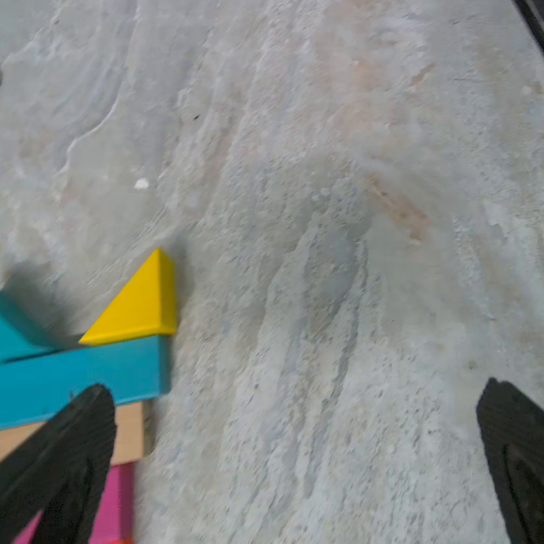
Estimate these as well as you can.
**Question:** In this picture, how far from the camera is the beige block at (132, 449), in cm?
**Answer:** about 17.8 centimeters

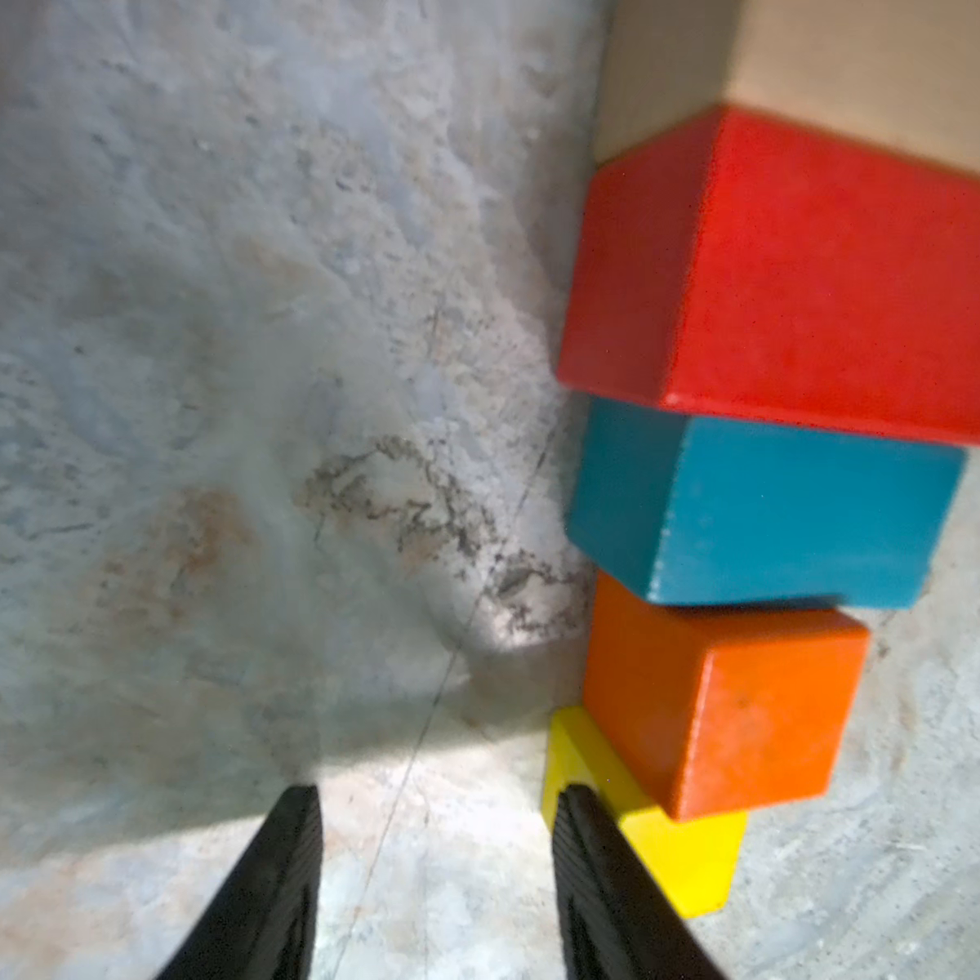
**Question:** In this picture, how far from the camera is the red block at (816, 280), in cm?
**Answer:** about 6.2 centimeters

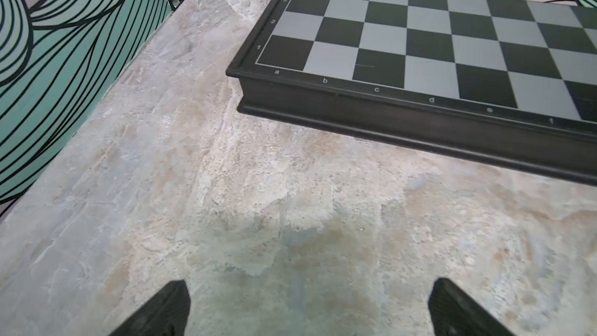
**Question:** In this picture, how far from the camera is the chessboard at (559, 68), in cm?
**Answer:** about 19.9 centimeters

